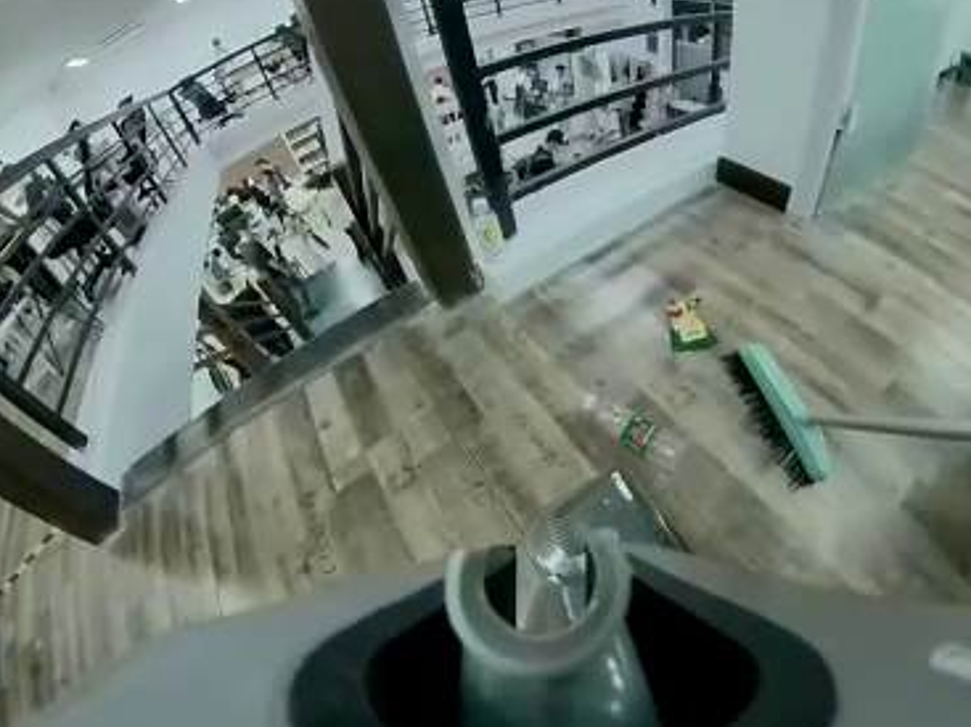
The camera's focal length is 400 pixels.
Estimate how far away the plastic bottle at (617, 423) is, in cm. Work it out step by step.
Real size: about 23.6 cm
Opposite edges: (582, 405), (678, 456)
Size in the image = sqrt((678 - 582)^2 + (456 - 405)^2) = 109 px
Distance from the camera = focal length * real size / size in the image = 400 * 23.6 / 109 = 86.6 cm
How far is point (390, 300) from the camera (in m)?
1.247
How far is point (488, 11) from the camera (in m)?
5.469
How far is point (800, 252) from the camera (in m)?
1.103
